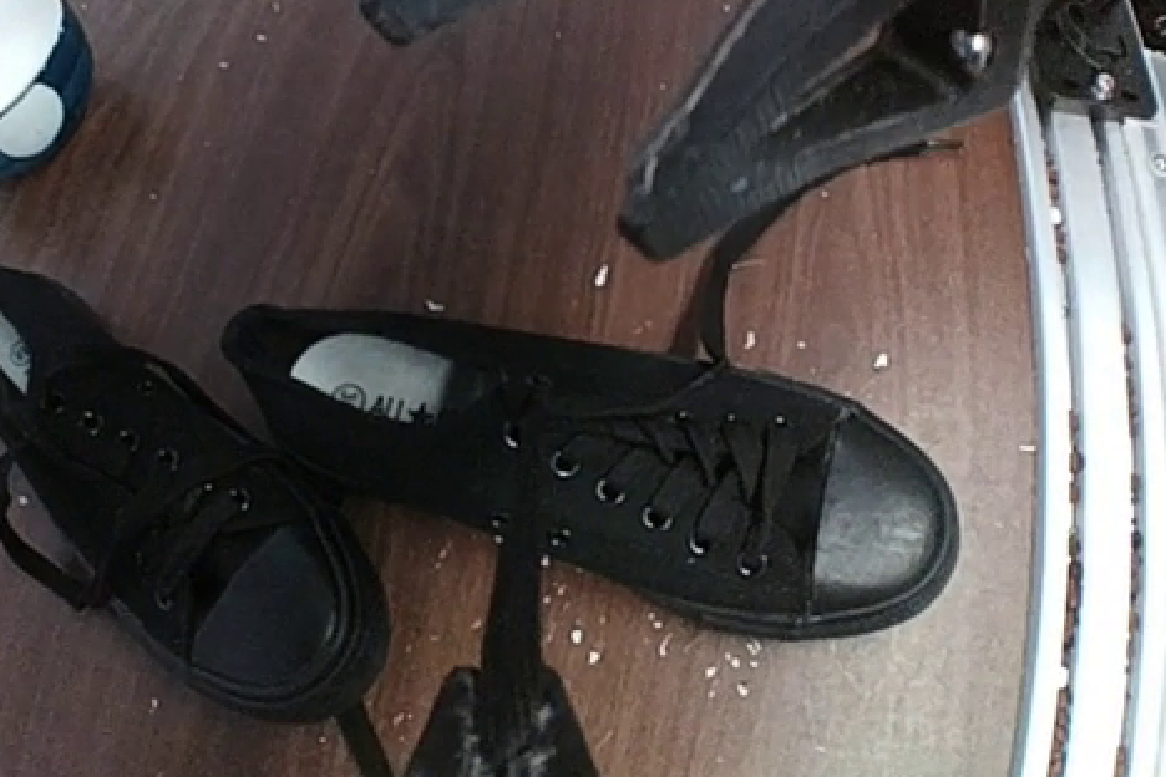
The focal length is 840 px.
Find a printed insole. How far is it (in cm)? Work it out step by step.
Location: (384, 377)
Endpoints: (378, 414), (401, 345)
Size in the image = sqrt((401 - 378)^2 + (414 - 345)^2) = 73 px
Actual size ≈ 2.3 cm
Depth = focal length * actual size / size in the image = 840 * 2.3 / 73 = 26.5 cm
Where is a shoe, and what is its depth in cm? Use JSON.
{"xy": [213, 546], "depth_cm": 26.3}
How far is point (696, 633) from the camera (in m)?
0.267
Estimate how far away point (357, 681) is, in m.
0.246
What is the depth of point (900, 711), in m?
0.241
